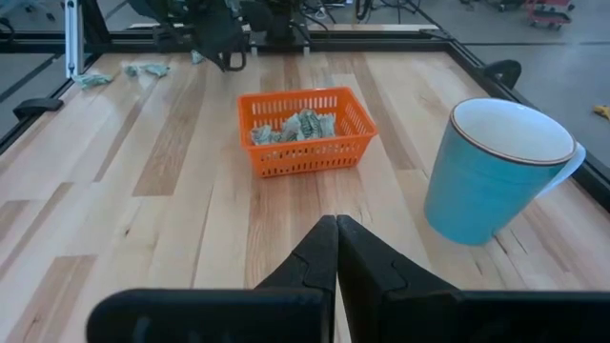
Q1. Check the length of the mug at x=509, y=155. In cm, please. Leave out the unit.
A1. 13.9

Q2. Can I get the width of the mug at x=509, y=155? In cm, please. Leave out the unit.
A2. 9.3

Q3. What's the camera depth reading for the orange bin at x=282, y=158? In cm, please. Leave out the unit.
A3. 34.9

Q4. Work out how far the orange bin at x=282, y=158 is from the mug at x=509, y=155. In cm, please. Leave out the unit.
A4. 21.4

